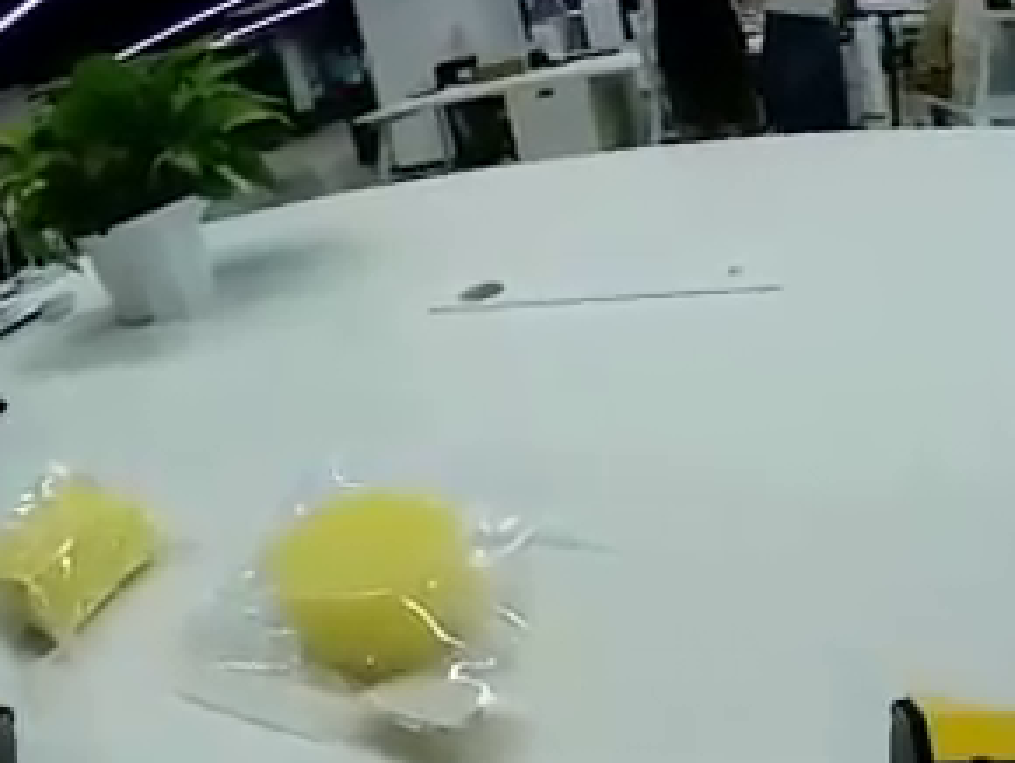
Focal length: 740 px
Moving a pointer rightward across the image, is the potted plant reached after the round yellow silicone block at 383,586?
no
Should a person facing the camera turn right to look at the potted plant?
yes
Taking the top-left corner as the origin, which would have the maximum y pixel coordinate, the potted plant or the round yellow silicone block at 383,586?
the round yellow silicone block
If a robot cleared objects in order of distance from the camera, farthest first, would the potted plant be cleared before the round yellow silicone block at 383,586?
yes
If both were identical tools, which would look smaller to this wrist camera, the potted plant or the round yellow silicone block at 383,586?
the potted plant
Rotating the picture 90 degrees counterclockwise, which would sit farther right, the round yellow silicone block at 383,586 or the potted plant?
the round yellow silicone block
